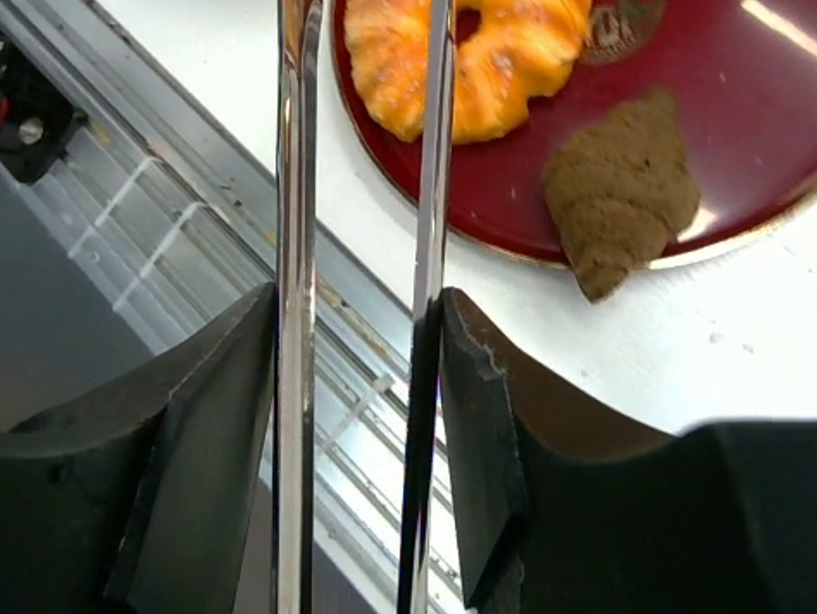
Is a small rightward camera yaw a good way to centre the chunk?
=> yes
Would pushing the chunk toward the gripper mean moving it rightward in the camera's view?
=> no
